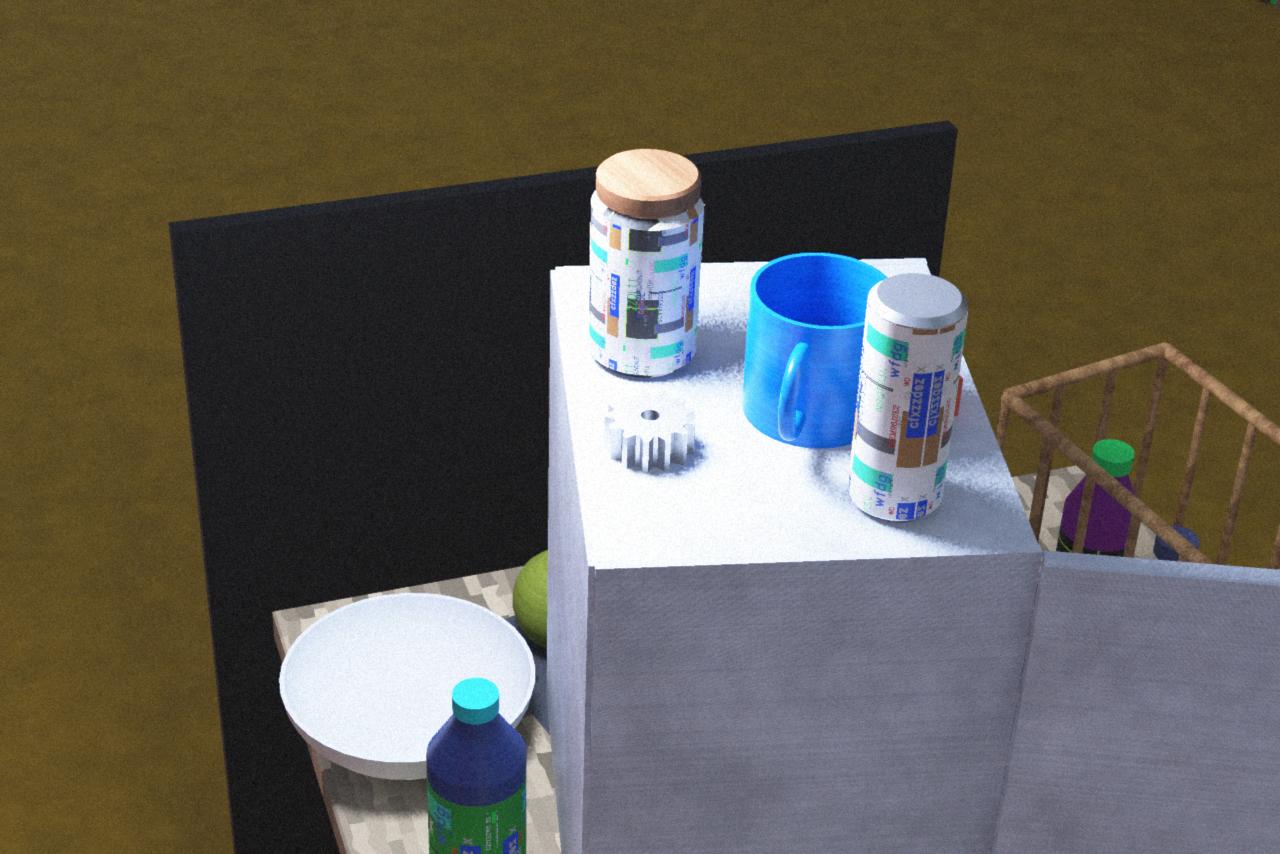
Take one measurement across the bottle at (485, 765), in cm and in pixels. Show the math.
Actual size ≈ 6.4 cm
Endpoints: (426, 765), (526, 765)
Size in the image = 526 - 426 = 100 px
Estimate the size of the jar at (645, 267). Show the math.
Actual size ≈ 13.6 cm
Endpoints: (642, 377), (649, 149)
Size in the image = sqrt((649 - 642)^2 + (377 - 149)^2) = 228 px
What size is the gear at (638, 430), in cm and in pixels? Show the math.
Actual size ≈ 5.1 cm
Endpoints: (604, 430), (694, 430)
Size in the image = 694 - 604 = 90 px
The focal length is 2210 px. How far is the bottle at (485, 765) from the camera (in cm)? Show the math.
Distance = focal length * actual size / size in the image = 2210 * 6.4 / 100 = 141.4 cm
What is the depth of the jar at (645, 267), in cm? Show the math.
Distance = focal length * actual size / size in the image = 2210 * 13.6 / 228 = 131.8 cm
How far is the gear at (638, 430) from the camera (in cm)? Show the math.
Distance = focal length * actual size / size in the image = 2210 * 5.1 / 90 = 125.2 cm
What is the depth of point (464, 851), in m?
1.436
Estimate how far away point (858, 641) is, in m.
1.229
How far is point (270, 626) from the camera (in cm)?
219.1
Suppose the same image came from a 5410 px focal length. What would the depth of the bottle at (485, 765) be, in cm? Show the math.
Distance = focal length * actual size / size in the image = 5410 * 6.4 / 100 = 346.2 cm
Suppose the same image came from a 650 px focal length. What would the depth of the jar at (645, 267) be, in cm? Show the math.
Distance = focal length * actual size / size in the image = 650 * 13.6 / 228 = 38.8 cm
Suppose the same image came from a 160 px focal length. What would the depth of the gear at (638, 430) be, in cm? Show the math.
Distance = focal length * actual size / size in the image = 160 * 5.1 / 90 = 9.1 cm
